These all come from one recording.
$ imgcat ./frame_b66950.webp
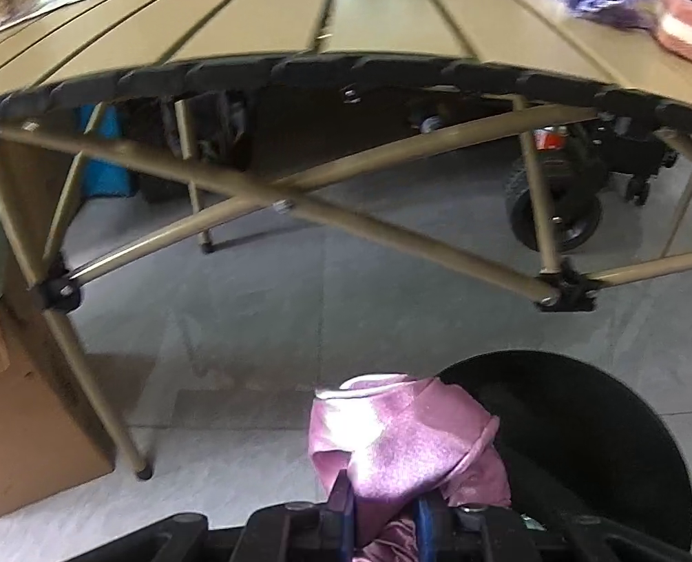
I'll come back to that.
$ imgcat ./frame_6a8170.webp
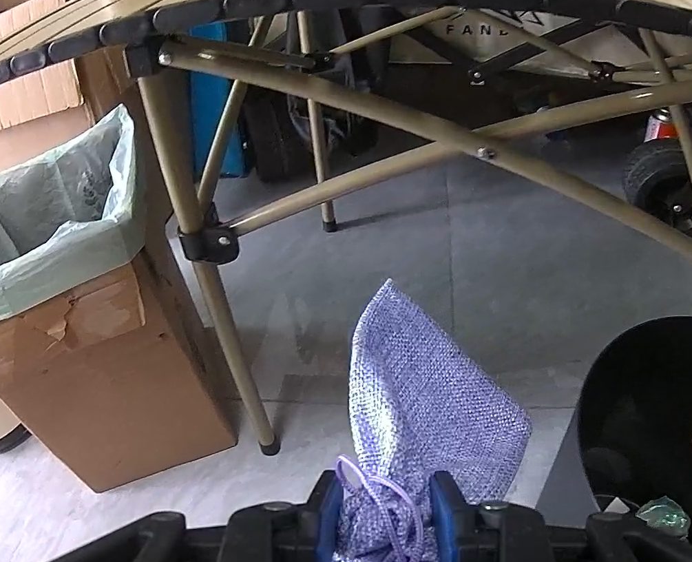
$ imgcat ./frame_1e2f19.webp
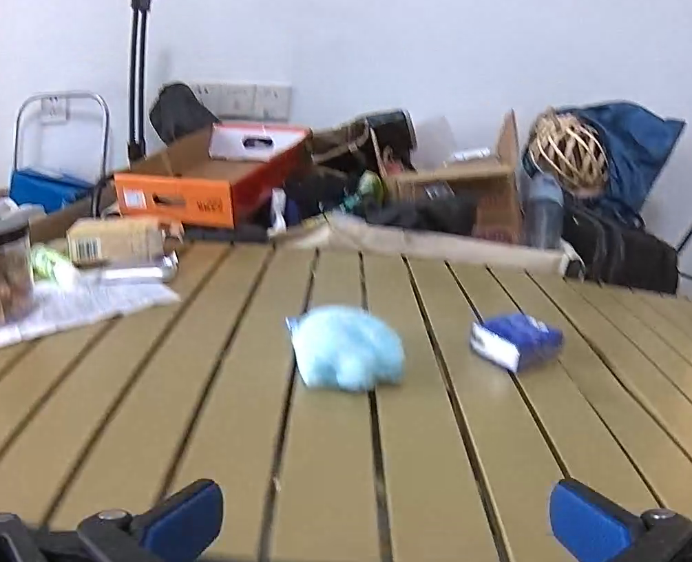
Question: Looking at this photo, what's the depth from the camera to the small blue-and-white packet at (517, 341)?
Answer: About 412 mm.

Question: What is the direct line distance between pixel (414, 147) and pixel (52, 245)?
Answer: About 752 mm.

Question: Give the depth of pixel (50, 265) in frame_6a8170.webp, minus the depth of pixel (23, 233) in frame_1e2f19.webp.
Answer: -84 mm.

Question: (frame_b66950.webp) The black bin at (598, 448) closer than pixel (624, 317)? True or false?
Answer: True.

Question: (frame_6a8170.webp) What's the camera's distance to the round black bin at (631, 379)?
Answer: About 348 mm.

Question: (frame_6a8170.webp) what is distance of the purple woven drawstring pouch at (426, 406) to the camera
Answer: About 195 mm.

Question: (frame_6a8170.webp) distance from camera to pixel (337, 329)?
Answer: About 716 mm.

